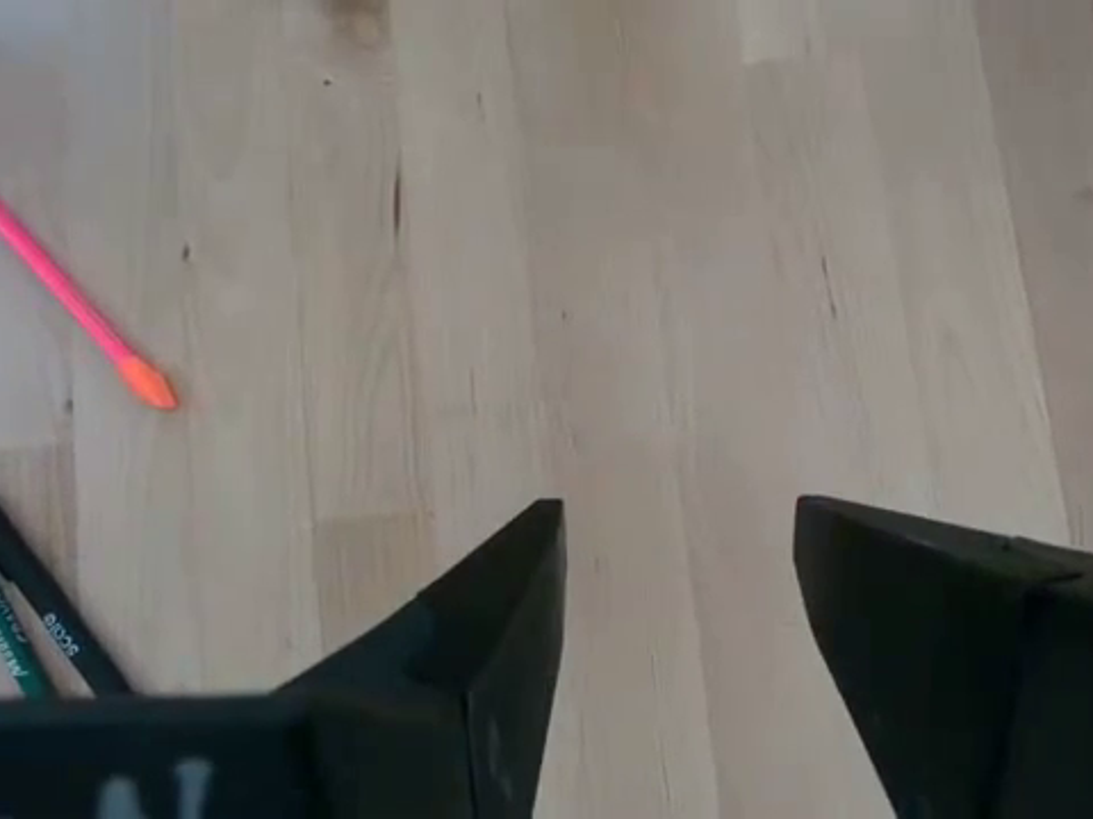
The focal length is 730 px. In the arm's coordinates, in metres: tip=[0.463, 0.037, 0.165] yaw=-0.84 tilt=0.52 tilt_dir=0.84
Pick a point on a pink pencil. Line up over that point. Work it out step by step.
Pink pencil: pixel (142, 376)
Spot straight below the gripper: (674, 523)
Offset right in the picture ≈ -0.207 m
Offset up in the picture ≈ 0.057 m
Picture right, in the arm's axes = (cos(yaw), sin(yaw)) = (cos(-0.84), sin(-0.84)) = (0.667, -0.745)
Picture up, in the arm's axes = (-sin(yaw), cos(yaw)) = (0.745, 0.667)
Move = offset right * picture right + offset up * picture up = -0.207 * (0.667, -0.745) + 0.057 * (0.745, 0.667) = (-0.096, 0.192) m
New position = tip + move = (0.463, 0.037) + (-0.096, 0.192) = (0.367, 0.229) m
Length of the move = sqrt((-0.096)^2 + 0.192^2) = 0.215 m
Lined up before the move (within 0.02 m)? 0.215 >= 0.02, so no
